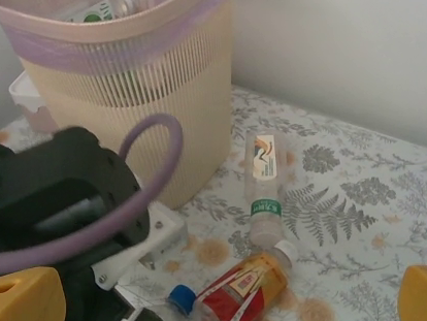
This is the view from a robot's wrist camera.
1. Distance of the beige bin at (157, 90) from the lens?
43.5 centimeters
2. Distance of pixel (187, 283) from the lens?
50.5 centimeters
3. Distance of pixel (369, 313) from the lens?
45.5 centimeters
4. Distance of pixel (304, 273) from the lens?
49.7 centimeters
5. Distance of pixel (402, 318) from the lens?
9.4 centimeters
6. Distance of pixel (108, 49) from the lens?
38.3 centimeters
